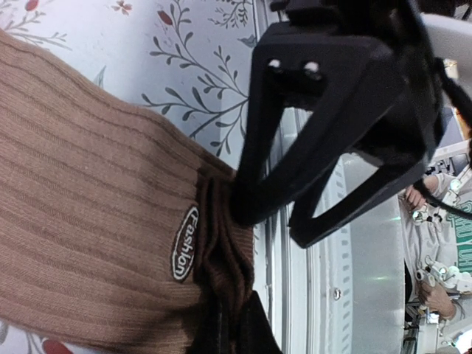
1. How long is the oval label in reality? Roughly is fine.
3 cm
